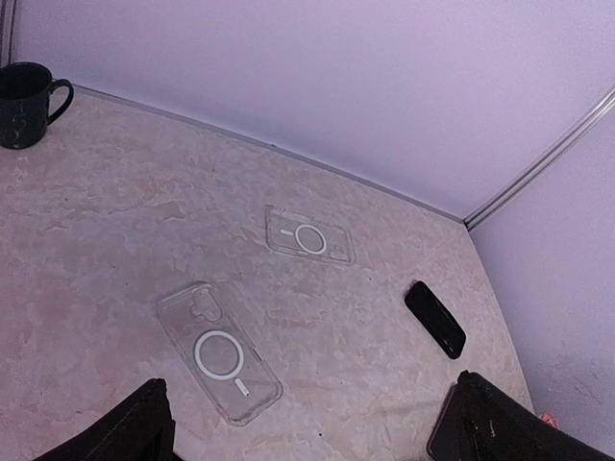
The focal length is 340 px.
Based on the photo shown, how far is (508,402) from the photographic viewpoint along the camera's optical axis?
0.227ft

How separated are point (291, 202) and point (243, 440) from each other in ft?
1.198

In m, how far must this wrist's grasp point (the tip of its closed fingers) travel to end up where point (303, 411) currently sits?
0.296

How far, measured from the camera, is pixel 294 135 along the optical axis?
2.070 feet

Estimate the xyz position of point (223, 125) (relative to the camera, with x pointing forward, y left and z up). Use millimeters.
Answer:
(583, 154, 191)

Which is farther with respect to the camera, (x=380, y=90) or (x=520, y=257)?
(x=520, y=257)

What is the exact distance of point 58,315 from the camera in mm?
262

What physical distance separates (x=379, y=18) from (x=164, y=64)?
34.9 cm

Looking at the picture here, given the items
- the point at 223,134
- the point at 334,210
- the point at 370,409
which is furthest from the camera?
the point at 334,210

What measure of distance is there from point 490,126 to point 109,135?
746 millimetres

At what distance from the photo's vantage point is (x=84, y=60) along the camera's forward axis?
0.418 m

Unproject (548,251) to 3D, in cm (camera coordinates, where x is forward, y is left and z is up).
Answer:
(73.5, -62.6, -5.2)

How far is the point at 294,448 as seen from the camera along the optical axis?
12.34 inches

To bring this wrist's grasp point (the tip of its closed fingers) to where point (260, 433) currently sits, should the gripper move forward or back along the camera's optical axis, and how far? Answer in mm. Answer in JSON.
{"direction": "forward", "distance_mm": 213}

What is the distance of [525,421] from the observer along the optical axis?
0.060 metres

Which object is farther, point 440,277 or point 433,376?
point 440,277

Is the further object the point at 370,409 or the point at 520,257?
the point at 520,257

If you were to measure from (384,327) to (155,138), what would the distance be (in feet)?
1.478

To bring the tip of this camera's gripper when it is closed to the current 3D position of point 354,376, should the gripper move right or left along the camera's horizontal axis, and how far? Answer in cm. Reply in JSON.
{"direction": "right", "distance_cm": 5.8}

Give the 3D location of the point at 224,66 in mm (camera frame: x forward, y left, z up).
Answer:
(492, 136, 264)

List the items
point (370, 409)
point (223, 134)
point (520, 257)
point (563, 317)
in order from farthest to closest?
point (520, 257)
point (563, 317)
point (223, 134)
point (370, 409)

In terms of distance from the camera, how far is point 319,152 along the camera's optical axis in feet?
2.207

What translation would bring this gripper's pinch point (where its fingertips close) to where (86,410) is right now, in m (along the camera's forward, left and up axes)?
(0.135, 0.200, -0.111)

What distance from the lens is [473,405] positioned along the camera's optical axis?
0.265ft

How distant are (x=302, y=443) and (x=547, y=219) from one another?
2.692 feet

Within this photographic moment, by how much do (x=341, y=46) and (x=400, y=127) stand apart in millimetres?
221

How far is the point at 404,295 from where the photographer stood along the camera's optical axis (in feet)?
1.854
